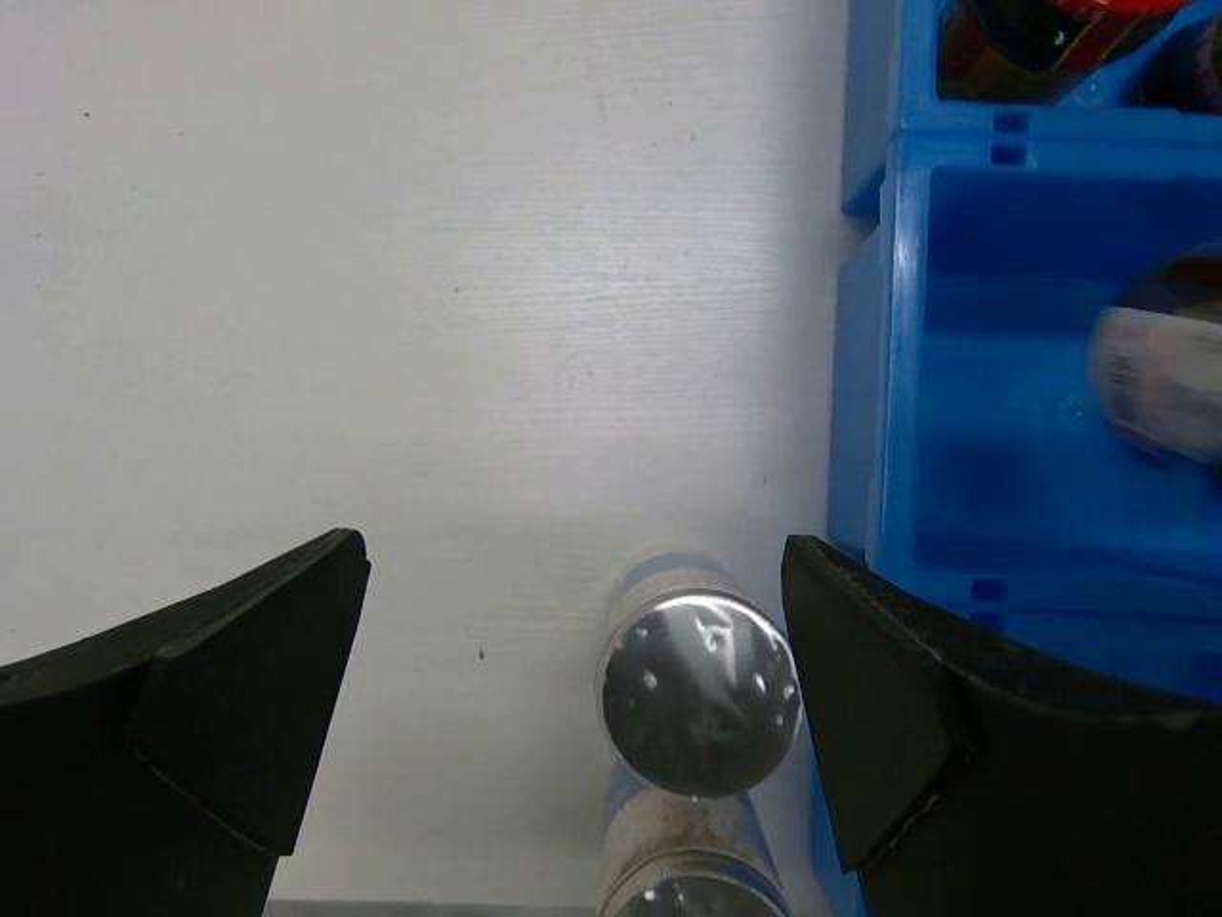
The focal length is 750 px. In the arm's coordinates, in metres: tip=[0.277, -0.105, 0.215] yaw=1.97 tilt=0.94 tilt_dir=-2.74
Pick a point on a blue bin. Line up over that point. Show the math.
Blue bin: pixel (892, 100)
Spot straight below the gripper: (589, 524)
Gap right in the image ≈ 0.101 m
Gap up in the image ≈ 0.143 m
Image right, in the arm's axes = (cos(yaw), sin(yaw)) = (cos(1.97), sin(1.97)) = (-0.389, 0.921)
Image up, in the arm's axes = (-sin(yaw), cos(yaw)) = (-0.921, -0.389)
Move = gap right · image right + gap up · image up = 0.101 · (-0.389, 0.921) + 0.143 · (-0.921, -0.389) = (-0.171, 0.037) m
New position = tip + move = (0.277, -0.105) + (-0.171, 0.037) = (0.106, -0.068) m
Length of the move = √((-0.171)² + 0.037²) = 0.175 m
Lined up before moving (within 0.02 m)? 0.175 ≥ 0.02, so no
